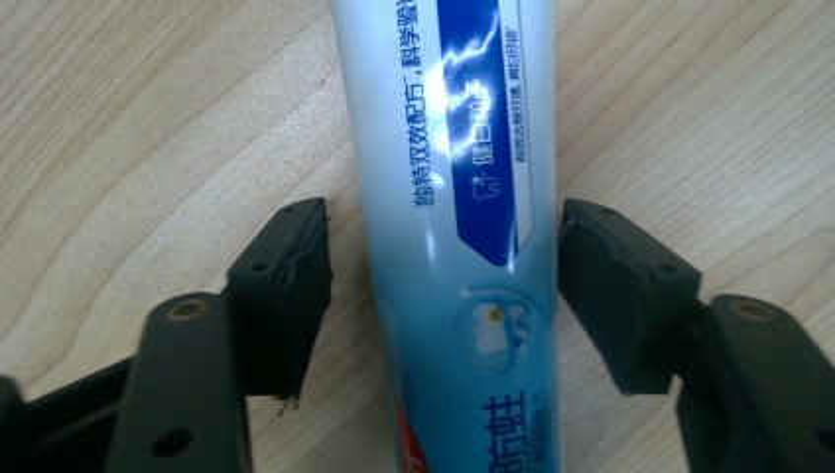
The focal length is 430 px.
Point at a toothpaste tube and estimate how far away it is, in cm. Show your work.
Position in the image: (448, 60)
Opposite edges: (369, 236), (554, 234)
Span in pixels = √((554 − 369)² + (236 − 234)²) = 185 px
Real span ≈ 3.2 cm
Depth = focal length × real span / span in pixels = 430 × 3.2 / 185 = 7.4 cm
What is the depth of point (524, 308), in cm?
7.5
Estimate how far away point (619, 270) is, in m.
0.075
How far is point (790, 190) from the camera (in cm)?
10.8
